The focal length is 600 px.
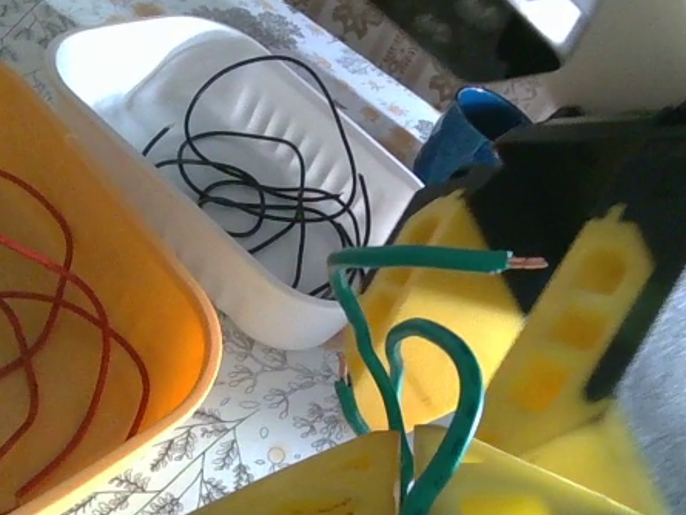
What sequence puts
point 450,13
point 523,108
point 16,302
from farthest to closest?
point 523,108
point 16,302
point 450,13

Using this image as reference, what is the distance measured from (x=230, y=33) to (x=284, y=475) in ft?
1.35

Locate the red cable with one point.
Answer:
[5,316]

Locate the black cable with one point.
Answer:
(275,178)

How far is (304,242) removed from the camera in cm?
41.4

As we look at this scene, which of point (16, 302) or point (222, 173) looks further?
point (222, 173)

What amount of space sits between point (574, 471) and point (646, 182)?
0.06 m

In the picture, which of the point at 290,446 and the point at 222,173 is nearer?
the point at 290,446

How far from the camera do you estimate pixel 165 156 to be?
417mm

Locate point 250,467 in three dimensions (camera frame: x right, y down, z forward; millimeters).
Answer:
(-46, 105, 307)

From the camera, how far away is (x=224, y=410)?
32.1cm

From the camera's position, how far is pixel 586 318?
0.10m

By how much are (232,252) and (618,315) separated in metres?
0.23

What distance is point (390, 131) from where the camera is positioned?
57.5 centimetres

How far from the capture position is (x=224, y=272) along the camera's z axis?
0.32 meters

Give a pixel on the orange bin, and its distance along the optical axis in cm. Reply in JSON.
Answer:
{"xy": [201, 333], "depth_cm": 27.4}

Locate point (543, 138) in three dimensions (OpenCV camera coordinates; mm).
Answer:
(50, -30, 145)

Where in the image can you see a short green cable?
(409, 366)

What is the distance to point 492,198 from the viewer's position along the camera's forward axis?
6.06 inches

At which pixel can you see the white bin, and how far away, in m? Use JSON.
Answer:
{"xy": [191, 42], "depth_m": 0.431}

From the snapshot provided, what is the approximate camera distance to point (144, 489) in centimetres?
28.1
